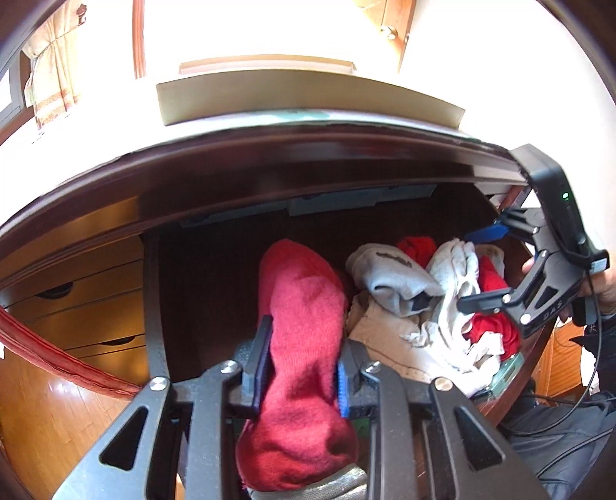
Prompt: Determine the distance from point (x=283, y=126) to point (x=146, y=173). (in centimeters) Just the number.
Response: 7.3

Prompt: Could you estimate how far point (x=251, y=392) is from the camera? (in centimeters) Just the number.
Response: 7.1

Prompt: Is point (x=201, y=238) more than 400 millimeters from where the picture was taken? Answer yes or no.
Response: no

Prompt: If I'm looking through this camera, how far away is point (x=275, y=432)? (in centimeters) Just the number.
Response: 6.8

